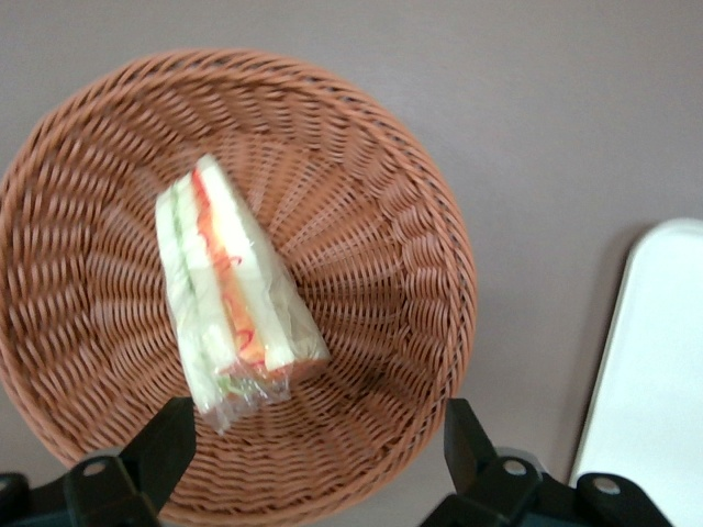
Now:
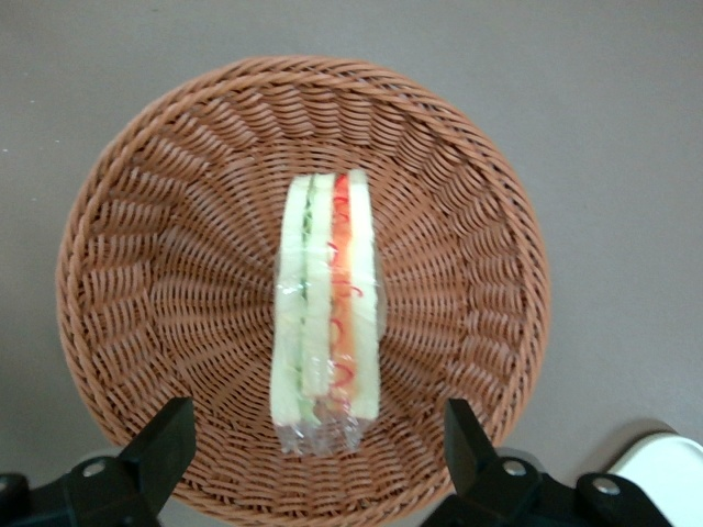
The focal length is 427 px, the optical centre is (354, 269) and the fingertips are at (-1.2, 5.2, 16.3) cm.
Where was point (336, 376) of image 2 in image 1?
[240, 343]
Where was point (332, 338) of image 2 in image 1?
[228, 314]
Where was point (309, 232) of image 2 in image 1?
[181, 232]
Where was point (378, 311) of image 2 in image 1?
[261, 267]
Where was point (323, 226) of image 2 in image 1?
[191, 221]
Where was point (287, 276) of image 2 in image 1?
[172, 276]
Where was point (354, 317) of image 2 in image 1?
[240, 283]
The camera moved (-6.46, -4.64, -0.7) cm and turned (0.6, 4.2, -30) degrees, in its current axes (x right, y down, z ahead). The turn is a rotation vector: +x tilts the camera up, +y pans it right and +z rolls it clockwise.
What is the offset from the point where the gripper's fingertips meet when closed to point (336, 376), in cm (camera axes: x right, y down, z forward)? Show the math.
Same point in image 1: (240, 343)
Lens distortion: small
With the camera's turn undone = (240, 343) rotated by (-0.6, -4.2, 30) degrees = (183, 272)
Parallax in x = 183 - 336 = -153 px
Pixels from centre = 183 - 354 = -171 px
Depth = (focal length × move right - pixels from centre × move ahead) / parallax = (427 × (-6.46) - (-171) × (-0.7)) / (-153) = (-2758.42 - 119.7) / (-153) = -2878.12 / (-153) = 18.8 cm
Right of the camera = (x - centre x) × depth / focal length = (336 - 354) × 18.8 / 427 = -0.8 cm
Down from the camera = (y - centre y) × depth / focal length = (376 - 269) × 18.8 / 427 = 4.7 cm
Offset = (right, down, depth) - fingertips = (-0.8, 4.7, 18.8) - (-1.2, 5.2, 16.3) = (0.4, -0.5, 2.5) cm
Is that point where the fingertips would close? no
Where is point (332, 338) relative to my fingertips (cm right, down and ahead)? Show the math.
Same point in image 1: (228, 314)
Lens distortion: small
With the camera's turn undone = (228, 314) rotated by (-0.6, -4.2, 30) degrees = (187, 241)
Parallax in x = 187 - 332 = -145 px
Pixels from centre = 187 - 354 = -167 px
Depth = (focal length × move right - pixels from centre × move ahead) / parallax = (427 × (-6.46) - (-167) × (-0.7)) / (-145) = (-2758.42 - 116.9) / (-145) = -2875.32 / (-145) = 19.8 cm
Right of the camera = (x - centre x) × depth / focal length = (332 - 354) × 19.8 / 427 = -1.0 cm
Down from the camera = (y - centre y) × depth / focal length = (338 - 269) × 19.8 / 427 = 3.2 cm
Offset = (right, down, depth) - fingertips = (-1.0, 3.2, 19.8) - (-1.2, 5.2, 16.3) = (0.2, -2.0, 3.5) cm
Is that point where the fingertips would close? no
